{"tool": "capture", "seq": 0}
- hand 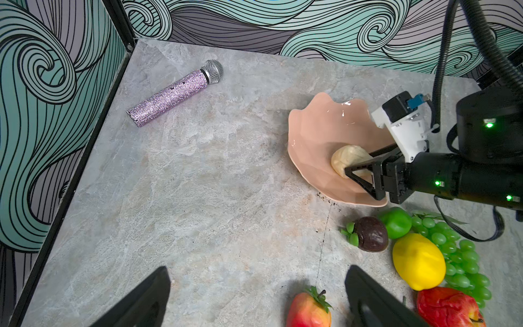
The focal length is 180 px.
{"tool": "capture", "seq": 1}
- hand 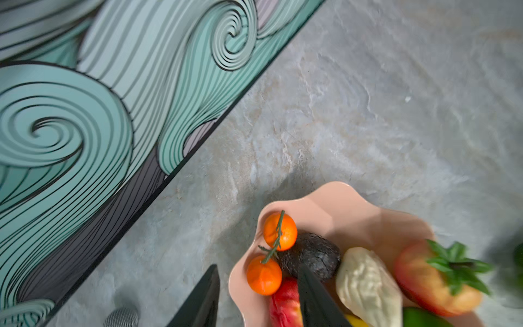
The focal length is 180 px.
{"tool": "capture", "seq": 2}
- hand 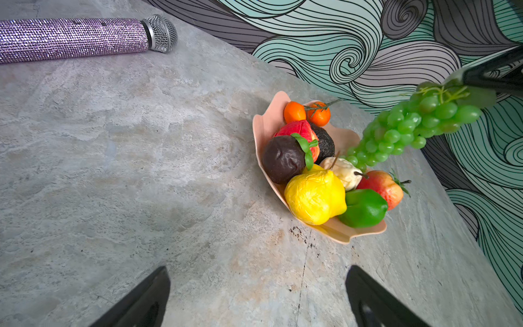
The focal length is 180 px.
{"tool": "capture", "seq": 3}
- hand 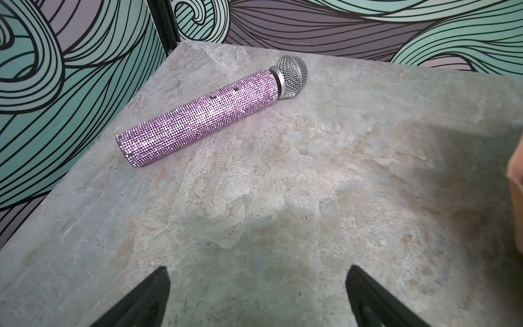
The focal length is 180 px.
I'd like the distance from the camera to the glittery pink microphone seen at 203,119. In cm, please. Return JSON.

{"answer_cm": 20.2}

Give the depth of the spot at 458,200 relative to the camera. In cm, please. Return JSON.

{"answer_cm": 18.6}

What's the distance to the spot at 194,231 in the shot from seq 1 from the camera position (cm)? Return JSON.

{"answer_cm": 33.7}

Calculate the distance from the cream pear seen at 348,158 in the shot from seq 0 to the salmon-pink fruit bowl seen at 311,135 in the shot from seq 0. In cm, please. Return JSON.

{"answer_cm": 10.4}

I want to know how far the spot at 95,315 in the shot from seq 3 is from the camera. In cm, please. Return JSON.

{"answer_cm": 13.2}

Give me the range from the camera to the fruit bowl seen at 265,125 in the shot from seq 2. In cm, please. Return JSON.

{"answer_cm": 29.3}

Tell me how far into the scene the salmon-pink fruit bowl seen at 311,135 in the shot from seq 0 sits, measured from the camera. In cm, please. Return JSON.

{"answer_cm": 42.9}

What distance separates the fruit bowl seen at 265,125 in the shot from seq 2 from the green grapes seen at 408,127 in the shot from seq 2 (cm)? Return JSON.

{"answer_cm": 18.9}

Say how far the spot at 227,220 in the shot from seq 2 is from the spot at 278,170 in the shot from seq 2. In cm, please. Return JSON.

{"answer_cm": 9.1}

